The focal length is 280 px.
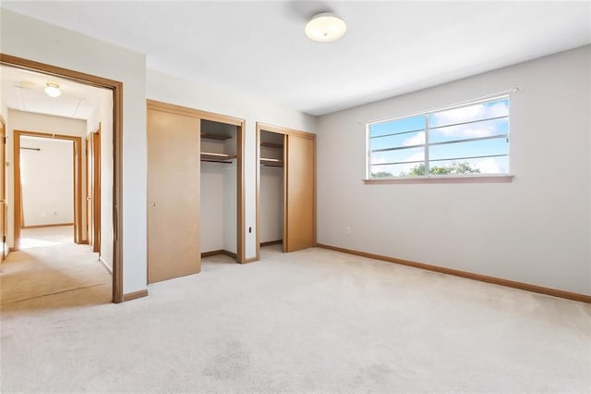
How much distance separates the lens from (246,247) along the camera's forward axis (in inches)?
167

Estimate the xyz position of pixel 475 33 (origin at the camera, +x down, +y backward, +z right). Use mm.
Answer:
(-1476, -2504, 1627)

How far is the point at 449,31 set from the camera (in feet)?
8.13

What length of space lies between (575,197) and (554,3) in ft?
6.08

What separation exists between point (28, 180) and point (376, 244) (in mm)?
9612

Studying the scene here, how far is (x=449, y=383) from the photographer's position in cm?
160

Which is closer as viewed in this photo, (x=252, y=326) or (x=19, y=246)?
(x=252, y=326)

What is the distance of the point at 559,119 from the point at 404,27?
1.98 m

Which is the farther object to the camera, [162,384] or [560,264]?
[560,264]

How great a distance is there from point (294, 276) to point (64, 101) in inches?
177

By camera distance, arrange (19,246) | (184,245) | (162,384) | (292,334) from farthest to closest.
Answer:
(19,246) → (184,245) → (292,334) → (162,384)

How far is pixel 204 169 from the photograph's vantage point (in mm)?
4633

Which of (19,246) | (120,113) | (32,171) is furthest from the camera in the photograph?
(32,171)

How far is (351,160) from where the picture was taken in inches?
190

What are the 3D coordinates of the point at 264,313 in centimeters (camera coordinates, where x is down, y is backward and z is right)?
(105, -248, -28)

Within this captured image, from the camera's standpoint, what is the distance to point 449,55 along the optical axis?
2.93m

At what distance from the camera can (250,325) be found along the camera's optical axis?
228 cm

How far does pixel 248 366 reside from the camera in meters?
1.75

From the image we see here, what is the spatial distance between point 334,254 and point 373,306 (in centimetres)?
213

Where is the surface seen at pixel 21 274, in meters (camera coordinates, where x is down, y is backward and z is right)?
(1.00, -3.58, -3.55)

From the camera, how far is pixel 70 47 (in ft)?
8.13

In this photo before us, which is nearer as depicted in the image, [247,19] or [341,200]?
[247,19]

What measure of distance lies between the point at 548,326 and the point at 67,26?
4.81m
